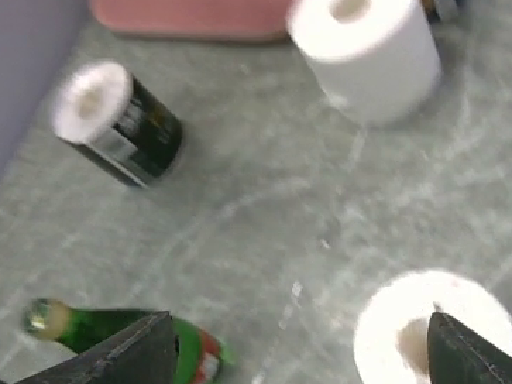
<question>Suppose the picture is rotated 180 degrees. Which side of the gripper would the green bottle at column 78, row 328 then be on, right or left?</question>
<answer>Right.</answer>
<question>Suppose another picture is butted against this photo's left edge. Is the plain white roll at column 357, row 24 nearer that shared border than the opposite edge?</question>
<answer>No.</answer>
<question>To approach the green bottle at column 78, row 328 from the side facing the plain white roll at column 357, row 24, do I come in from the left or right, in the camera view?</question>
<answer>Right.</answer>
